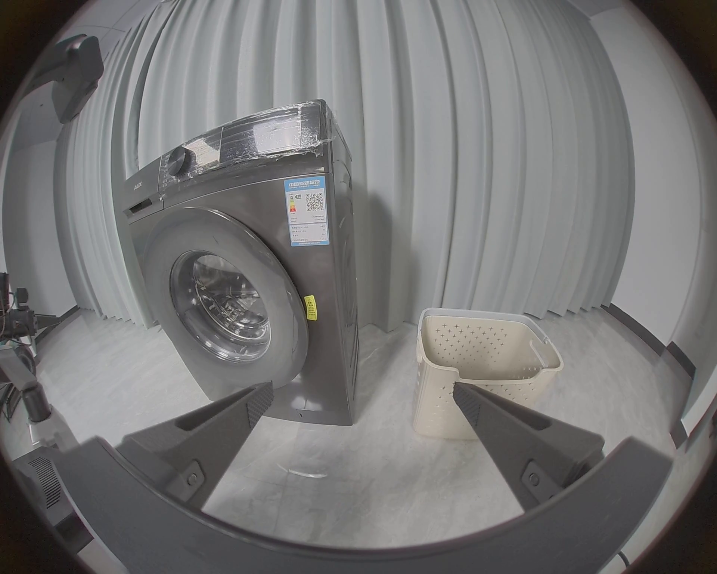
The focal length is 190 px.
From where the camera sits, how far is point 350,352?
1.636ft

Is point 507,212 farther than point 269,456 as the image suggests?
Yes

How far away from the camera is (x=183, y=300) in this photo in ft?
1.355

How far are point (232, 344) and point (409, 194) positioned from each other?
0.889 m

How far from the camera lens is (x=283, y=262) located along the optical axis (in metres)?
0.339

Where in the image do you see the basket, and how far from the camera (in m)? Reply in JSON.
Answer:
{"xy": [485, 359], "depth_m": 0.603}

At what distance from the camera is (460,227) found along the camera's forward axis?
2.707 ft

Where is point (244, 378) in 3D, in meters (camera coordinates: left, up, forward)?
(0.338, -0.274, 0.490)

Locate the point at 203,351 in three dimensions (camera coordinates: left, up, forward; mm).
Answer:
(468, -197, 473)

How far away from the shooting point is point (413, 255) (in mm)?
926

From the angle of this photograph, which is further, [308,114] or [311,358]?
[311,358]

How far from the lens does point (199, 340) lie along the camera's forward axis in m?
0.459

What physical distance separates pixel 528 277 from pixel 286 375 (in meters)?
1.251

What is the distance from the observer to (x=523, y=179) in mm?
680

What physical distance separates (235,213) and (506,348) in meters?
0.863

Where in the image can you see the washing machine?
(246, 284)

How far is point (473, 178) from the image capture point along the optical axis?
717 millimetres

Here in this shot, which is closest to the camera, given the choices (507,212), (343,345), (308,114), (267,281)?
(308,114)

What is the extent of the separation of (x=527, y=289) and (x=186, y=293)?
152.5cm
